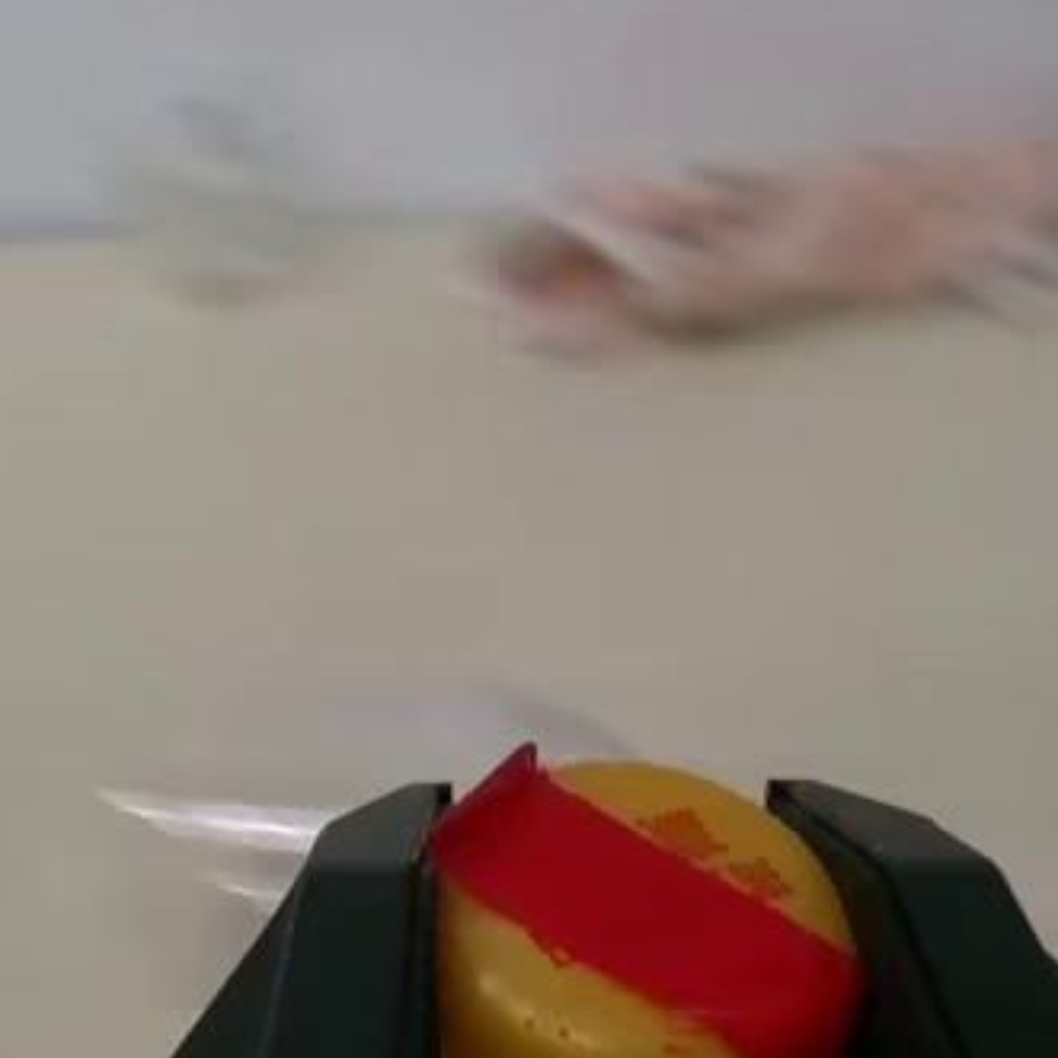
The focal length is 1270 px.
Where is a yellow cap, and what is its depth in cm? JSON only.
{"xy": [631, 1008], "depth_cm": 7.0}
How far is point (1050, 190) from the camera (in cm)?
49.1
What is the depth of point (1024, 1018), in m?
0.066
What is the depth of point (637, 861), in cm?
8.0
